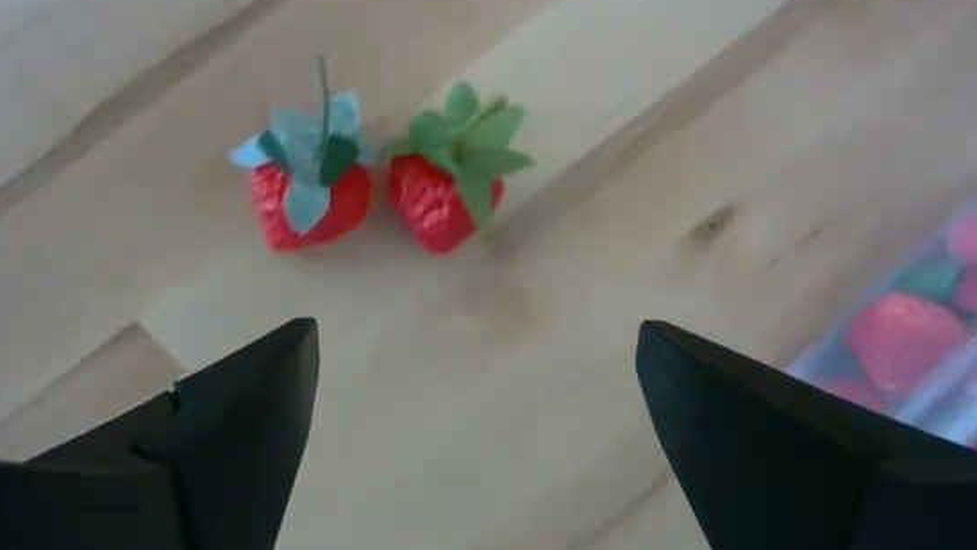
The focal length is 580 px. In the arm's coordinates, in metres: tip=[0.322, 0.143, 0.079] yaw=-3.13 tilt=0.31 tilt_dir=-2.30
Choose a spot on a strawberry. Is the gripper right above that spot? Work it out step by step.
Strawberry: at (452, 158)
Going straight down, the gripper lands at: (412, 276)
Offset right in the picture: about 0.006 m
Offset up in the picture: about 0.036 m
Picture right, in the arm's axes = (cos(yaw), sin(yaw)) = (cos(-3.13), sin(-3.13)) = (-1.000, -0.012)
Picture up, in the arm's axes = (-sin(yaw), cos(yaw)) = (0.012, -1.000)
Move = offset right * picture right + offset up * picture up = 0.006 * (-1.000, -0.012) + 0.036 * (0.012, -1.000) = (-0.006, -0.036) m
Target = tip + move = (0.322, 0.143) + (-0.006, -0.036) = (0.316, 0.107) m
Length of the move = sqrt((-0.006)^2 + (-0.036)^2) = 0.036 m
Lined up (within 0.02 m)? 0.036 >= 0.02, so no
